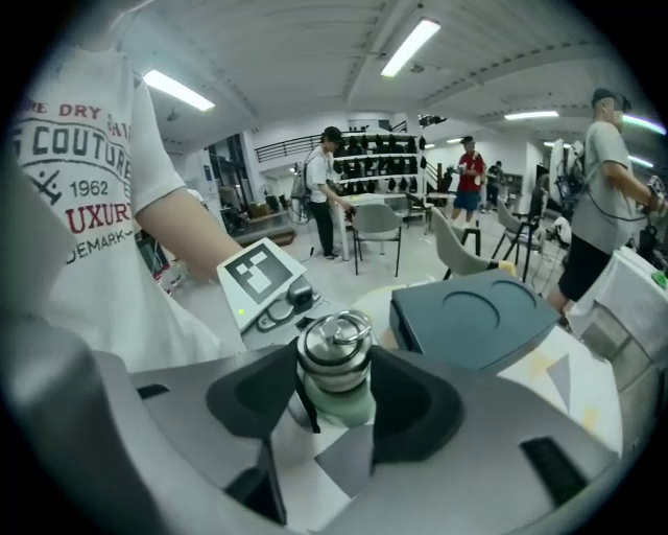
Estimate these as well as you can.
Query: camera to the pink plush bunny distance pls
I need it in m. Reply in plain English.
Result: I can't find the pink plush bunny in this picture.
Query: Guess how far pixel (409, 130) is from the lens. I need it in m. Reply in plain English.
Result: Pixel (409, 130) sits about 2.902 m away.
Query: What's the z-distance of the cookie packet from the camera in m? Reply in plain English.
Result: This image doesn't seem to have a cookie packet in it.
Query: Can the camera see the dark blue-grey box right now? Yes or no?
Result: yes
